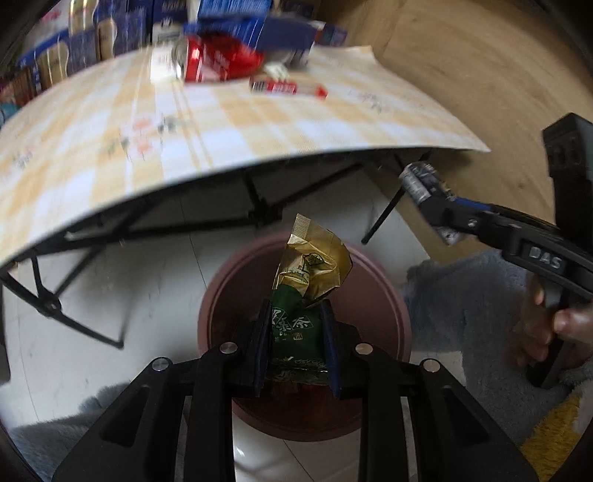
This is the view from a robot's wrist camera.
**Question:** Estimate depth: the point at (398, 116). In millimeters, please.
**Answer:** 248 mm

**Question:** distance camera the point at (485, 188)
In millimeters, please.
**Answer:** 519 mm

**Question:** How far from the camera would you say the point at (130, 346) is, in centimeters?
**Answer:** 42.8 cm

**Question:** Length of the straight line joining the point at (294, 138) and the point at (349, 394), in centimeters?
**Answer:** 15.5 cm

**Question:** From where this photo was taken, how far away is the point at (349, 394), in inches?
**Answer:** 2.4 in

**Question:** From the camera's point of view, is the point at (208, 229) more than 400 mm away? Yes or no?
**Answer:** no

